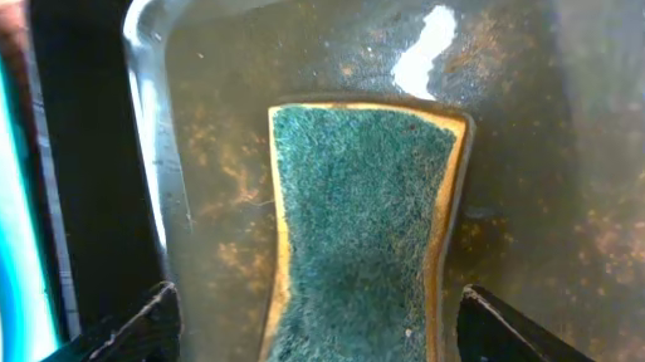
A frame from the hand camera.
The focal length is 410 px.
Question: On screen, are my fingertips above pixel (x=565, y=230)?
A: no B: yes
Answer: A

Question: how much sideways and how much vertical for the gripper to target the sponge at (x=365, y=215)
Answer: 1.3 cm right / 1.2 cm up

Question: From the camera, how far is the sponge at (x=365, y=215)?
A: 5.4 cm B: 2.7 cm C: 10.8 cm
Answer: C

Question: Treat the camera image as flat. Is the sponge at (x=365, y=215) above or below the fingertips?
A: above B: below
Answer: A

